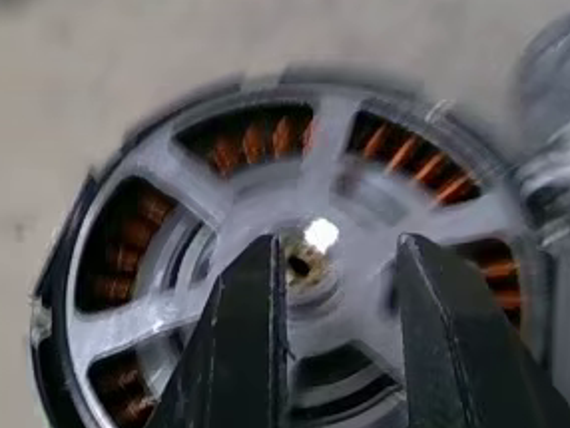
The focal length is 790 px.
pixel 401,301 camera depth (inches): 4.0
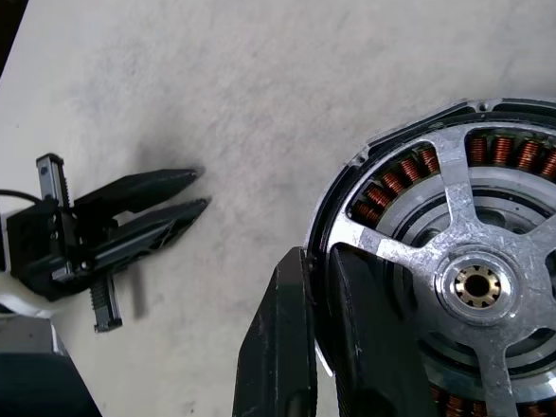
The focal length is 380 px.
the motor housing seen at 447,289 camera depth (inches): 3.4
